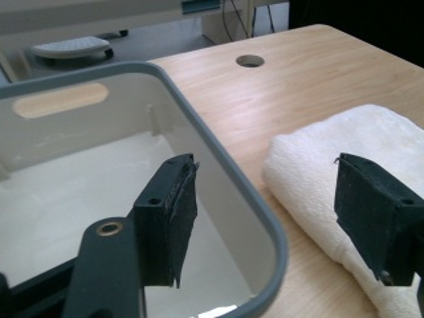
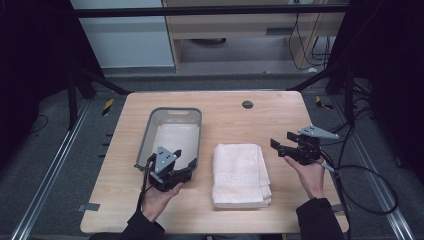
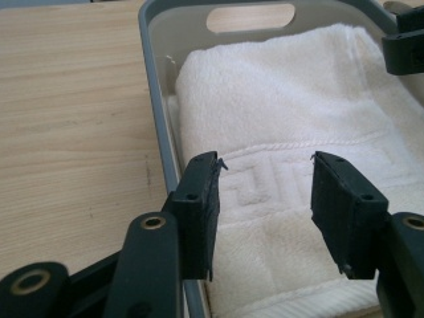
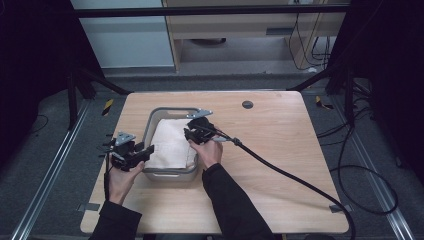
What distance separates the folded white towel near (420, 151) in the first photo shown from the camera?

25.5 cm.

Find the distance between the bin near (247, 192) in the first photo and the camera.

17.2 cm.

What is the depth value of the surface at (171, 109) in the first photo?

27.6 cm.

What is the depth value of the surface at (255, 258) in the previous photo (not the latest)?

14.5 cm.

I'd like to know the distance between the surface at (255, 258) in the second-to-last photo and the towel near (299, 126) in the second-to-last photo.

9.3 cm.

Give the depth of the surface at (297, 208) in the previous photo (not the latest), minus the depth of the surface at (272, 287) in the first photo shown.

2.6 cm.

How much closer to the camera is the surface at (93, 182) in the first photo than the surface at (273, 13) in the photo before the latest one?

8.7 cm.

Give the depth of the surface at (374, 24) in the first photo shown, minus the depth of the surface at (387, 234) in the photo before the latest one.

96.2 cm.

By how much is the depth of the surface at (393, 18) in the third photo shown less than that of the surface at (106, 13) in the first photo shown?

106.1 cm.

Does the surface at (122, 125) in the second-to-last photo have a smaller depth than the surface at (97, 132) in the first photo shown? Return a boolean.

True

